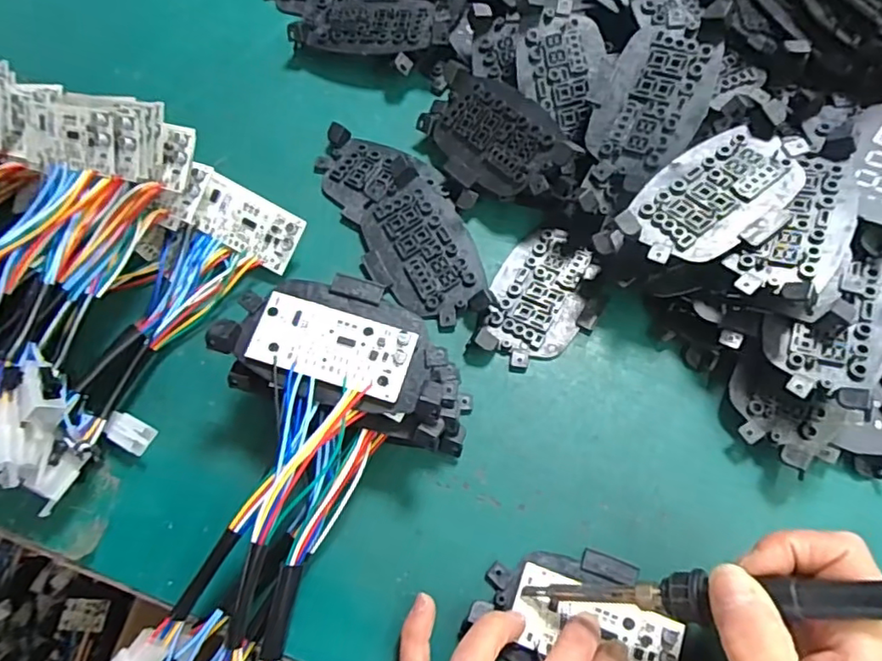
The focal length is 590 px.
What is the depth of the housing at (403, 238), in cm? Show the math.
Edges: (339, 123), (446, 329)
Physical size: about 15.6 cm
Size in pixels = sqrt((446 - 339)^2 + (329 - 123)^2) = 232 px
Depth = focal length * physical size / size in pixels = 590 * 15.6 / 232 = 39.7 cm
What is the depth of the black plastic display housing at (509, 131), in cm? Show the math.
Edges: (445, 66), (572, 159)
Physical size: about 10.6 cm
Size in pixels = sqrt((572 - 445)^2 + (159 - 66)^2) = 157 px
Depth = focal length * physical size / size in pixels = 590 * 10.6 / 157 = 39.8 cm
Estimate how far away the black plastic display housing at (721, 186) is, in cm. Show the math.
Edges: (648, 258), (787, 151)
Physical size: about 9.9 cm
Size in pixels = sqrt((787 - 648)^2 + (258 - 151)^2) = 175 px
Depth = focal length * physical size / size in pixels = 590 * 9.9 / 175 = 33.4 cm
